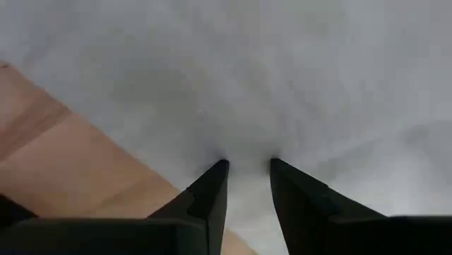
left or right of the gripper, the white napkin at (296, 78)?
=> Right.
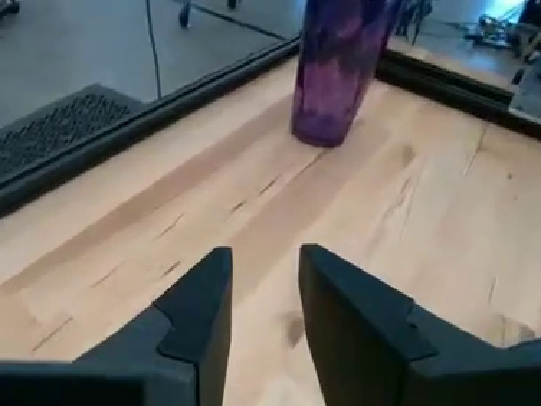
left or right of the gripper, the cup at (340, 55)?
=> Right.
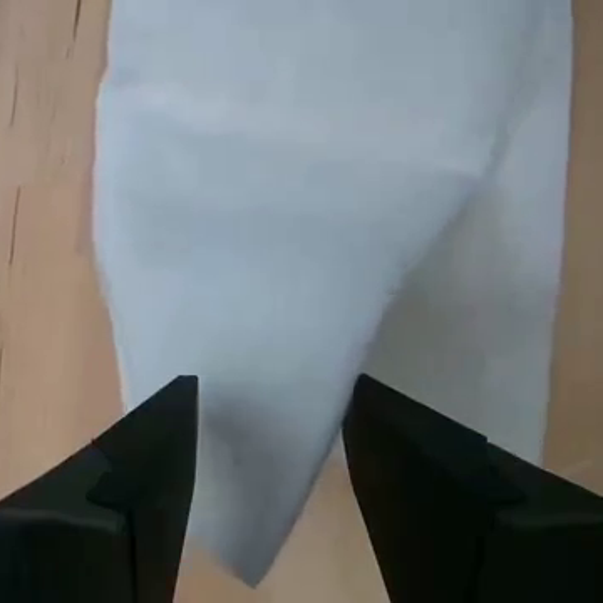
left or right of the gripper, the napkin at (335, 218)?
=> Right.
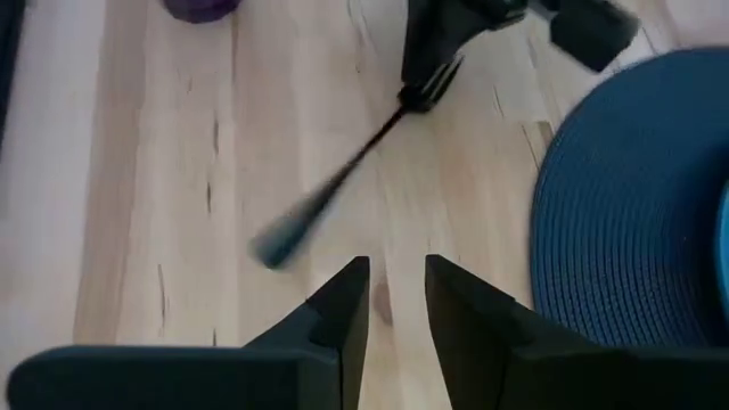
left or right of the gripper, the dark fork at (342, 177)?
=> Left.
